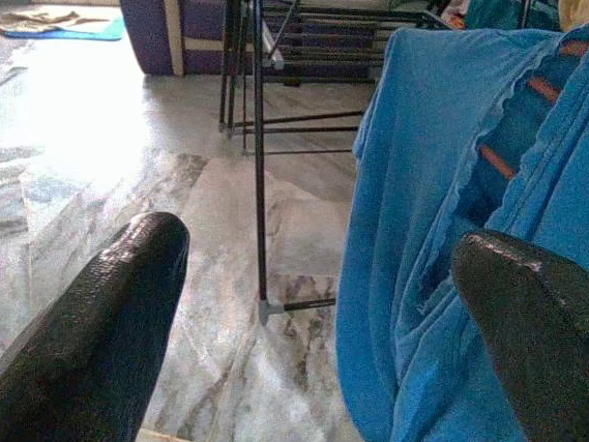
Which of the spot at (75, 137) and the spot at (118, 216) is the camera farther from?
spot at (75, 137)
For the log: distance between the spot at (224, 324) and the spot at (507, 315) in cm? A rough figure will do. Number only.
85
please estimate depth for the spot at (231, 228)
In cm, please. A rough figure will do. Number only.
108
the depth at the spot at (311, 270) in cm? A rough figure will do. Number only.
100
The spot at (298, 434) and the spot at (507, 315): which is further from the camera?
spot at (298, 434)
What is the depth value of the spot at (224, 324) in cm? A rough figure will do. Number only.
88
